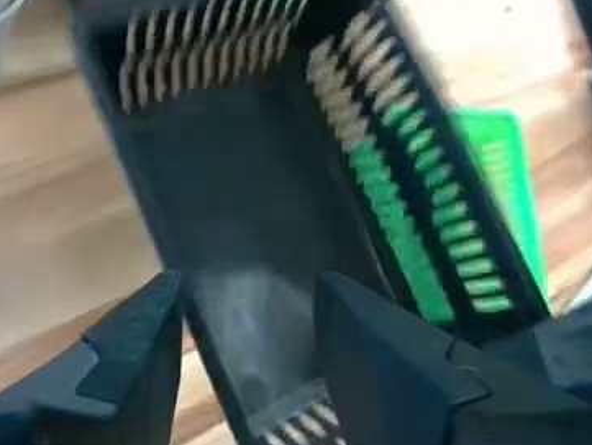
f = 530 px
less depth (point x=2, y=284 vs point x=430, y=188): point x=2, y=284
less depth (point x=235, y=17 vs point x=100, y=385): point x=100, y=385
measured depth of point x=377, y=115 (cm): 29.2
